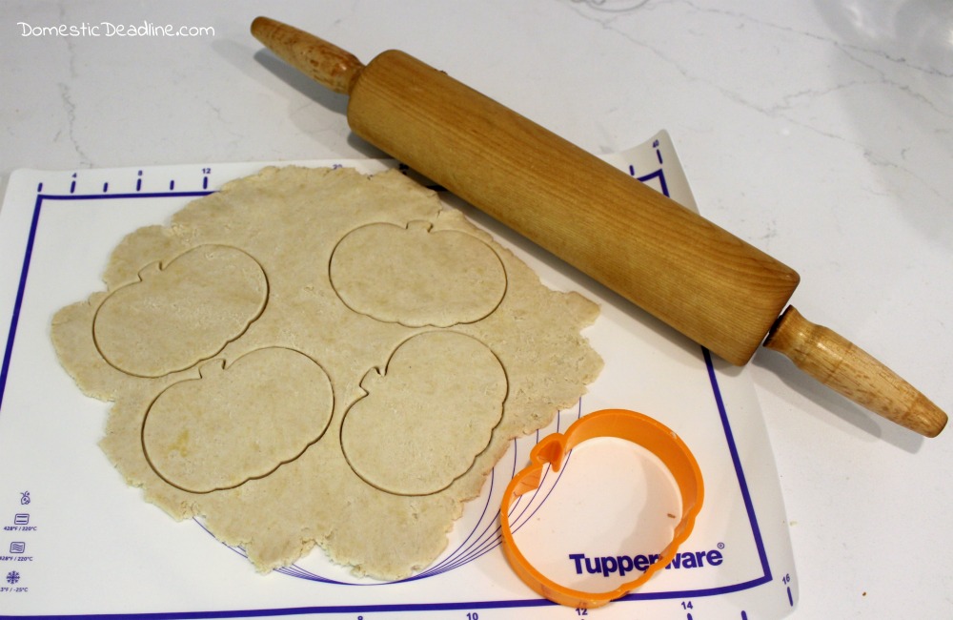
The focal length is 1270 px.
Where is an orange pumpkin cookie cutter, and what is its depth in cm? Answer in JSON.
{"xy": [556, 457], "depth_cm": 62.6}
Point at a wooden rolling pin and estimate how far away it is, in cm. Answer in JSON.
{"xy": [595, 217], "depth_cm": 65.6}
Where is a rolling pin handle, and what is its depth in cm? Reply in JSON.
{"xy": [854, 373], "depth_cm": 62.4}
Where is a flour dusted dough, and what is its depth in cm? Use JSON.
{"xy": [323, 365], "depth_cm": 65.3}
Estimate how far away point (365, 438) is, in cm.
63.0
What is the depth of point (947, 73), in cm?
81.7
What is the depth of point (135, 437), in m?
0.631
